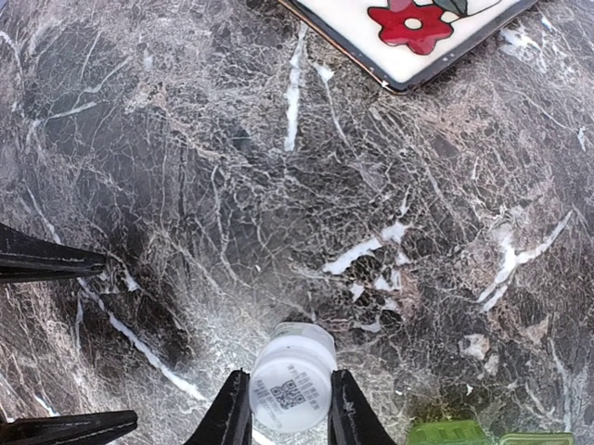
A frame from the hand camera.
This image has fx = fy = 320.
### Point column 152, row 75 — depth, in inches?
5.9 in

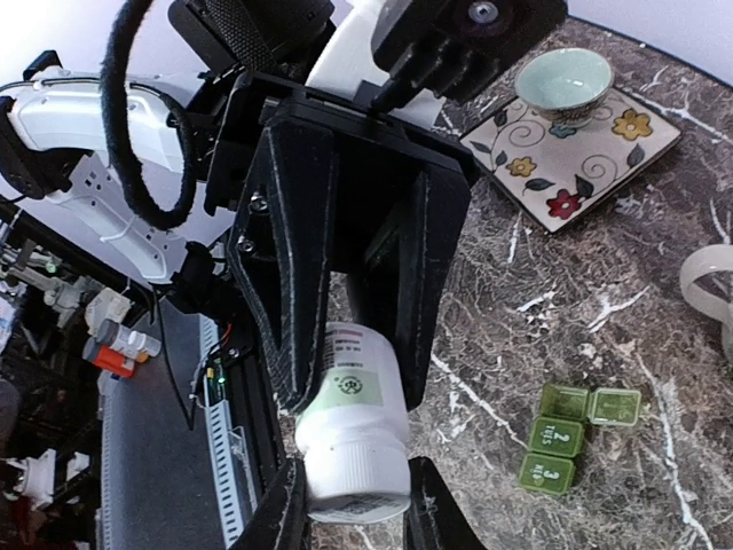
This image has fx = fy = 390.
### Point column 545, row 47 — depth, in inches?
19.8 in

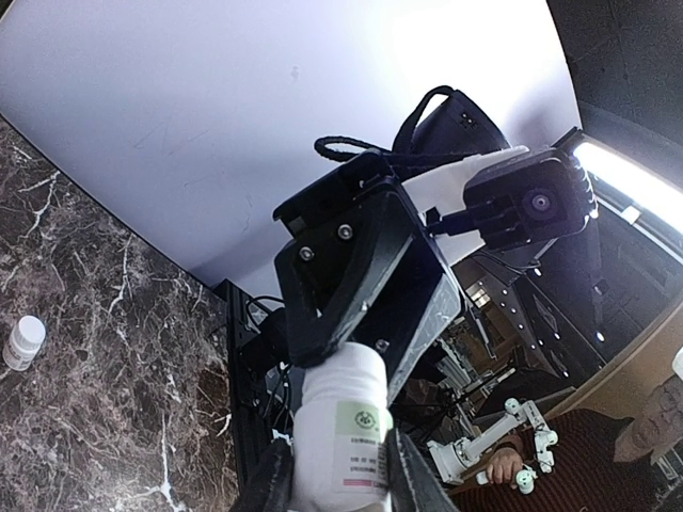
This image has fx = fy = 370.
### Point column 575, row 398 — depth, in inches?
77.0 in

